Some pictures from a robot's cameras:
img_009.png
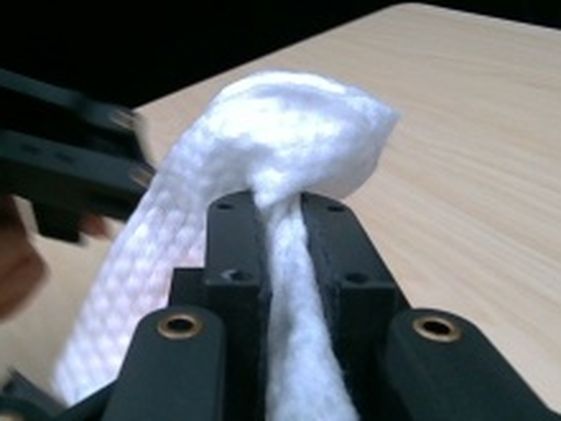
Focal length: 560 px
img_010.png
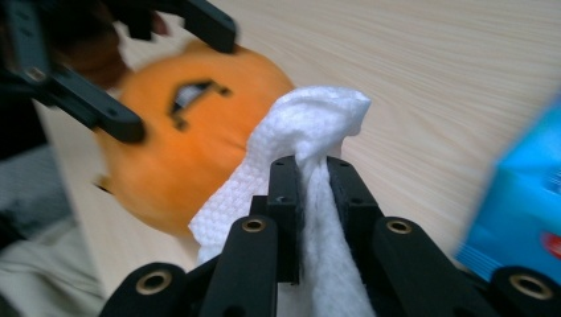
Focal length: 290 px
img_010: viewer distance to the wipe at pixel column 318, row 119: 4.1 inches.
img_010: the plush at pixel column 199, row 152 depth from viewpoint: 4.8 inches.
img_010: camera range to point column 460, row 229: 6.6 inches.
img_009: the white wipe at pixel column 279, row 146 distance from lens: 4.5 inches.
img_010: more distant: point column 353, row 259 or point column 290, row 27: Point column 290, row 27.
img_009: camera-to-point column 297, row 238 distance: 3.8 inches.
